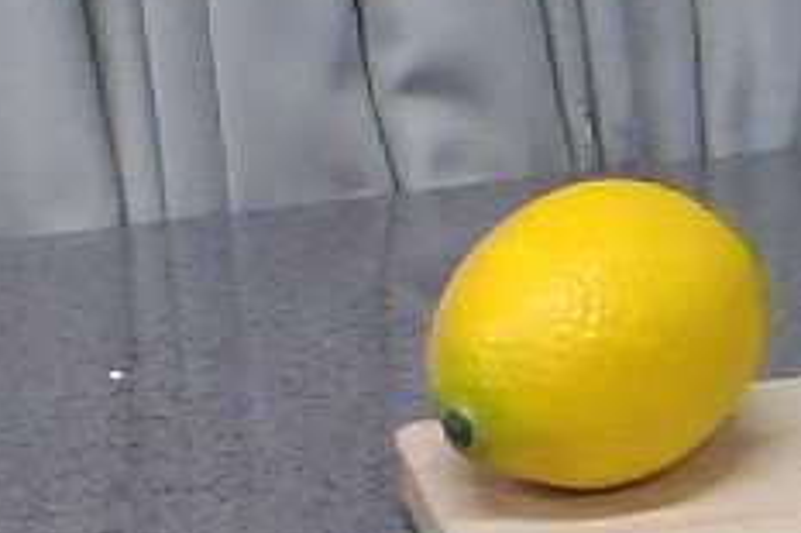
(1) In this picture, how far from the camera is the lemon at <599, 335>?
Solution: 35.9 centimetres
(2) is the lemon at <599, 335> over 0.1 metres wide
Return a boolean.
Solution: false
